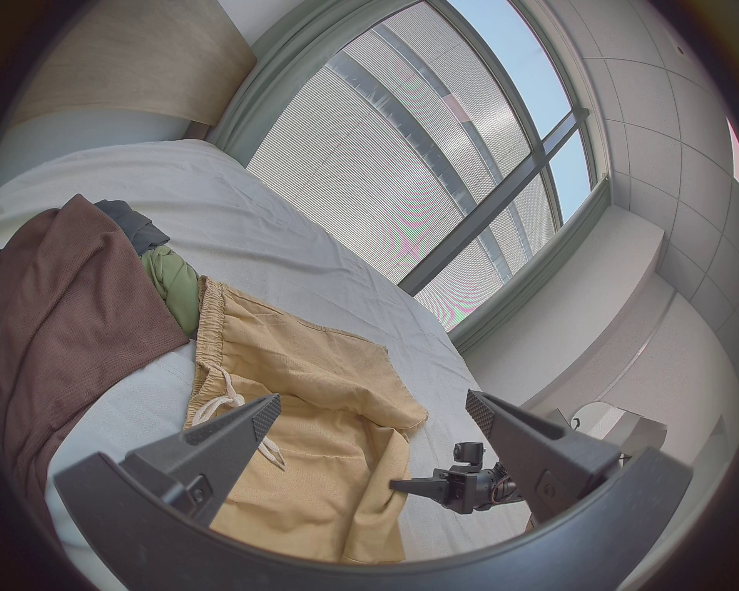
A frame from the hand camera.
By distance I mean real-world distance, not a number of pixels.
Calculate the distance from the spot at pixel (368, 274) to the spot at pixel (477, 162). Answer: 1.128 m
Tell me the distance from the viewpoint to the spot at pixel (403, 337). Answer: 0.745 m
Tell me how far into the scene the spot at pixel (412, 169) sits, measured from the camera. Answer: 1.086 m
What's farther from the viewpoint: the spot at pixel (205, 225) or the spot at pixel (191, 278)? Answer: the spot at pixel (205, 225)
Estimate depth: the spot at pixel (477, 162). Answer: 1.125 m
